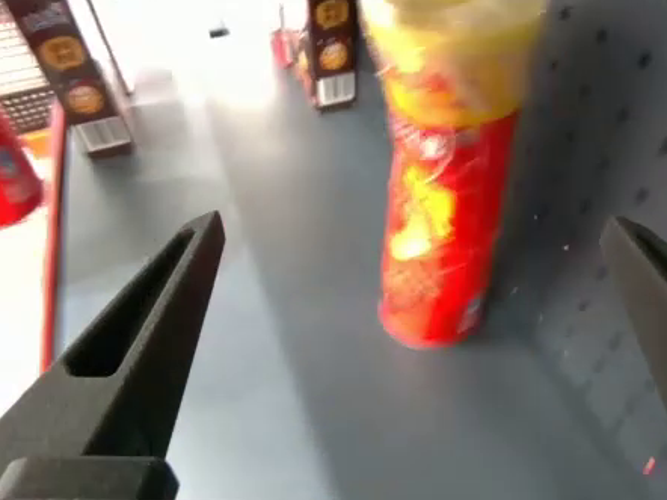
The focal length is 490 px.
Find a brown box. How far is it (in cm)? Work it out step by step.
Position in the image: (36, 3)
Endpoints: (45, 75), (88, 53)
Span in the image = sqrt((88 - 45)^2 + (75 - 53)^2) = 48 px
Physical span: about 3.9 cm
Depth = focal length * physical span / span in the image = 490 * 3.9 / 48 = 39.8 cm
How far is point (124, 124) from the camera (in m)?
0.454
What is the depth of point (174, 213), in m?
0.418
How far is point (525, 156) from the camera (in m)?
0.284
